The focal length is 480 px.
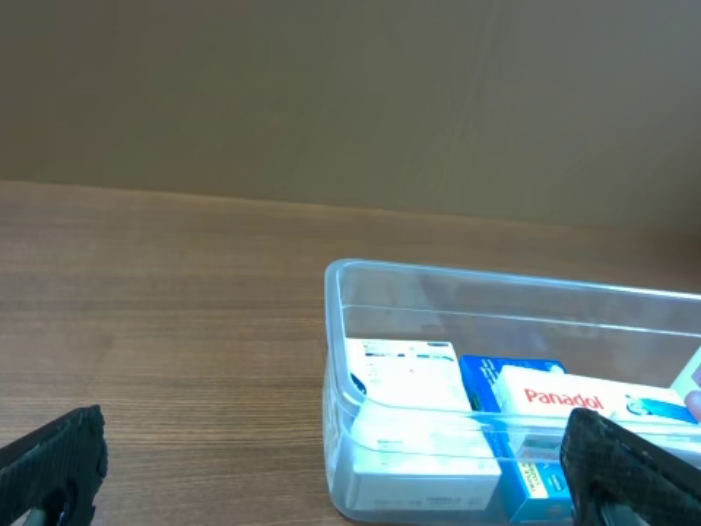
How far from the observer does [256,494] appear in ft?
0.864

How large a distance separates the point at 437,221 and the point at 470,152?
100 millimetres

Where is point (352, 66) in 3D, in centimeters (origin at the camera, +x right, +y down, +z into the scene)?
(0.2, -22.7, 54.8)

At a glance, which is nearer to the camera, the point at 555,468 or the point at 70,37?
the point at 555,468

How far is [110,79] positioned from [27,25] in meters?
0.088

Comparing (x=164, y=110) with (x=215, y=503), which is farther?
(x=164, y=110)

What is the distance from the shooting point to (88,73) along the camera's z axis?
1.653ft

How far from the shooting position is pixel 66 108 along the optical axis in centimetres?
51.8

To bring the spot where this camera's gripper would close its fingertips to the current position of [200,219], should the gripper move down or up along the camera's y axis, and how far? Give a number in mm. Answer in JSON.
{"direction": "up", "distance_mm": 83}

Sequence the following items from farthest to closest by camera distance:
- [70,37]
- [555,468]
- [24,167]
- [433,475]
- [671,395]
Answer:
[24,167], [70,37], [671,395], [555,468], [433,475]

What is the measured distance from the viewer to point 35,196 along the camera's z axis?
52.3 cm

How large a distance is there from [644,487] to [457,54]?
570mm

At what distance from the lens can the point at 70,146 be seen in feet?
1.774

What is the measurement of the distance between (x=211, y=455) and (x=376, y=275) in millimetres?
150

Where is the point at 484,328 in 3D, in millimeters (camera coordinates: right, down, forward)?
(98, 48, 352)

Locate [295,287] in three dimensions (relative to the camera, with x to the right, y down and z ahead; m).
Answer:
(-0.052, 0.023, 0.451)

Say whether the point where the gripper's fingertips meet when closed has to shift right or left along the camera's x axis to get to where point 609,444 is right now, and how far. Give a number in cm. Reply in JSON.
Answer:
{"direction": "right", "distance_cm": 4.7}

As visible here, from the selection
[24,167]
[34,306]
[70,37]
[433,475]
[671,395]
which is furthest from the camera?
[24,167]

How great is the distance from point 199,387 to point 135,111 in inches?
14.26

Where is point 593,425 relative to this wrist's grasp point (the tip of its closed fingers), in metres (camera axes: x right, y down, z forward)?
(0.047, -0.005, -0.010)

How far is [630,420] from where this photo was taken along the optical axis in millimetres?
276

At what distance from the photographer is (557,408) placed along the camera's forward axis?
27.8 cm

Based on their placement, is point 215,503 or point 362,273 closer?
point 215,503

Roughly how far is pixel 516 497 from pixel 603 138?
0.554 meters

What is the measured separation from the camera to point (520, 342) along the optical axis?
36.2 centimetres

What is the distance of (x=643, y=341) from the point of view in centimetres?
35.7

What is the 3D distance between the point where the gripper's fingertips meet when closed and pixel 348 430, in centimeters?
15.0
